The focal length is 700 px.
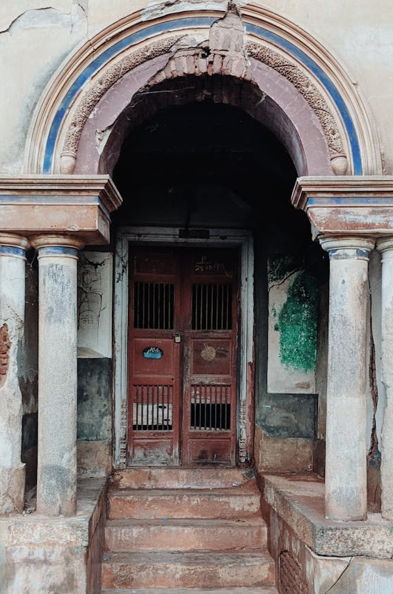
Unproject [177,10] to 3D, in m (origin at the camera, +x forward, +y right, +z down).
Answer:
(4.59, -0.12, -1.86)

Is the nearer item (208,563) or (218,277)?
(208,563)

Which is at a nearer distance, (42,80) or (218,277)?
(42,80)

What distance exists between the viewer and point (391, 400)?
4.47 metres

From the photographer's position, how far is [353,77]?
4.52 metres

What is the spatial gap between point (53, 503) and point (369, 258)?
2593mm

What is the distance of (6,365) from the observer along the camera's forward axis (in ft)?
15.0

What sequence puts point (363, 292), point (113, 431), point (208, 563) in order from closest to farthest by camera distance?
point (363, 292), point (208, 563), point (113, 431)

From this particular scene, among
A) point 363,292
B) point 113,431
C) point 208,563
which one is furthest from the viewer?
point 113,431

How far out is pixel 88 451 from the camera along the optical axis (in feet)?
20.6

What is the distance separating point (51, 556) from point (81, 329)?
241 cm

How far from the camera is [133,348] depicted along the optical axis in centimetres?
672

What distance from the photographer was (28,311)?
4.99 m

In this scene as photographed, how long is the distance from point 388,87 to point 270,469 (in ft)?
11.3

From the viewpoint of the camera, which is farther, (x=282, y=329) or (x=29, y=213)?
(x=282, y=329)

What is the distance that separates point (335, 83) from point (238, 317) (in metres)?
2.76

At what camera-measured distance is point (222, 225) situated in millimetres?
6619

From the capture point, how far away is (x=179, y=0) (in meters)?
4.59

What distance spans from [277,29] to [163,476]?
3.88 metres

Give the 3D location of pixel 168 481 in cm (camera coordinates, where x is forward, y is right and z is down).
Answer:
(631, -25, 167)

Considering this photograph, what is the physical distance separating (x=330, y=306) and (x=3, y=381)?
86.0 inches

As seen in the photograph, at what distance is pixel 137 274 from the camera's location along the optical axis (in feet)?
22.1

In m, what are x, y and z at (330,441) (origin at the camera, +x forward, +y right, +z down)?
(4.46, 0.86, 0.93)
